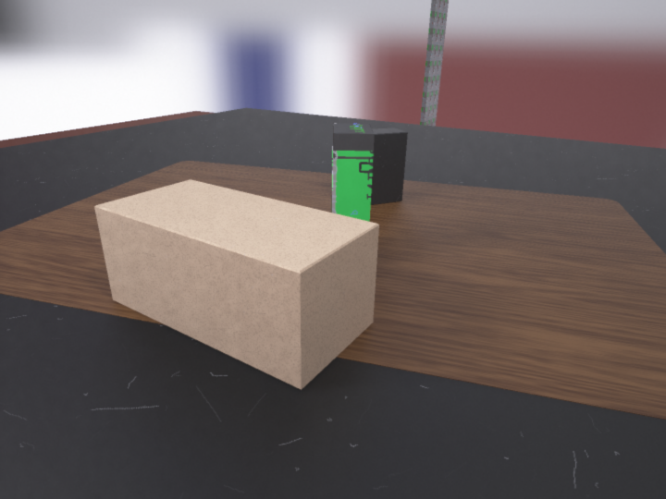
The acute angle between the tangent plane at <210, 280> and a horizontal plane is 90 degrees.
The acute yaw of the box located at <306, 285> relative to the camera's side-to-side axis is 33 degrees.
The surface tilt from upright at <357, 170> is 0 degrees.
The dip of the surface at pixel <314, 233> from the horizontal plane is 0 degrees.
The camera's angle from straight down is 66 degrees.
